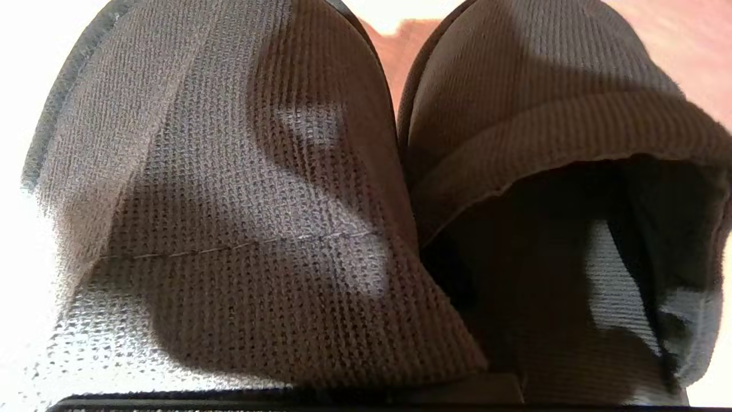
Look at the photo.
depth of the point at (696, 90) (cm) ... 29.5
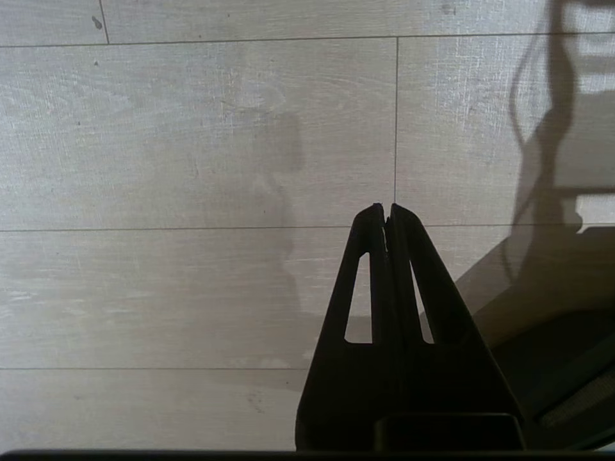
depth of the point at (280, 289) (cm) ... 50.8
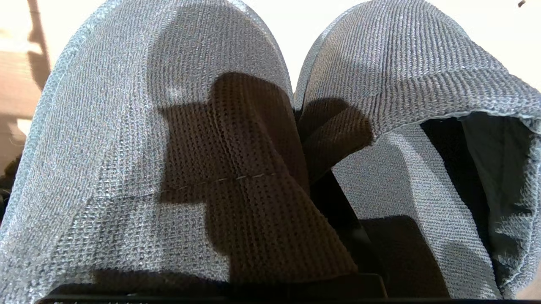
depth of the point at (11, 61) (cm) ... 41.6
